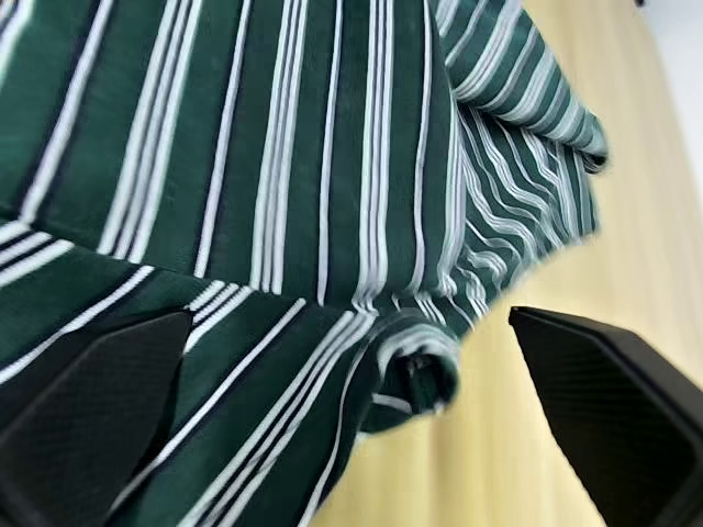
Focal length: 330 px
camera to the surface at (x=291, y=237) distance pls 114 mm or so.
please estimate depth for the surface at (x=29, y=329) Roughly 78 mm.
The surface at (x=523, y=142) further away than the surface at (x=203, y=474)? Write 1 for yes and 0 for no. 1
